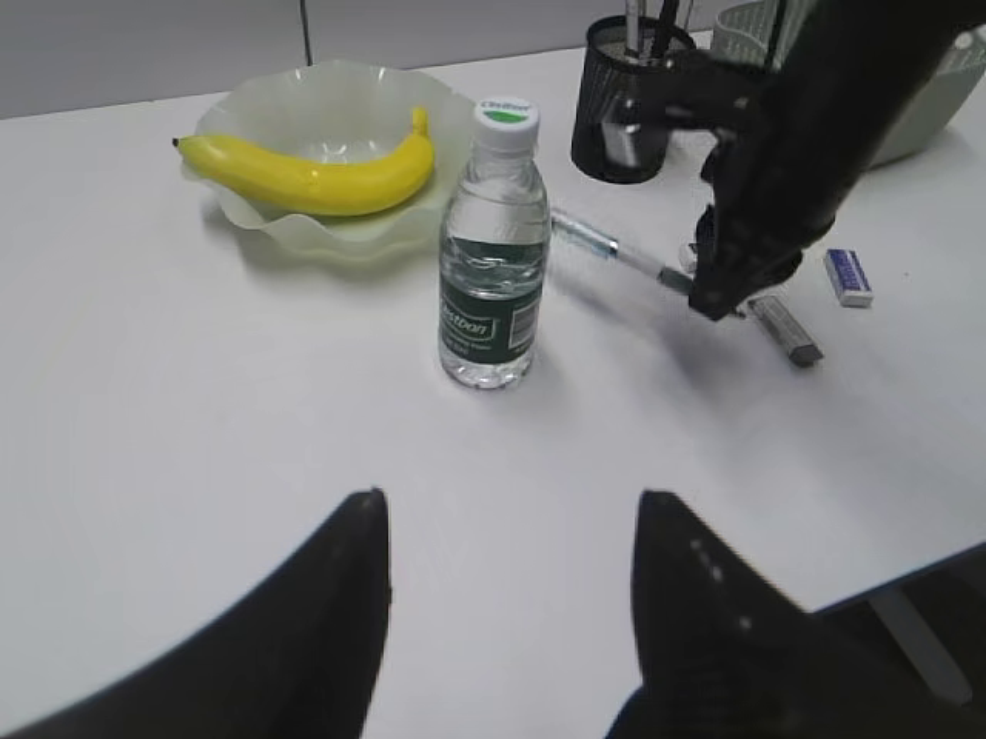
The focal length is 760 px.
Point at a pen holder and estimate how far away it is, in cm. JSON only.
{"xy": [607, 85], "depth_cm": 56.0}
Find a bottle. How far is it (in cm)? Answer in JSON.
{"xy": [495, 237], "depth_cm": 37.0}
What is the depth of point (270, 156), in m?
0.519
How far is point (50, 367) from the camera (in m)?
0.446
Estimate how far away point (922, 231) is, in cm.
58.8
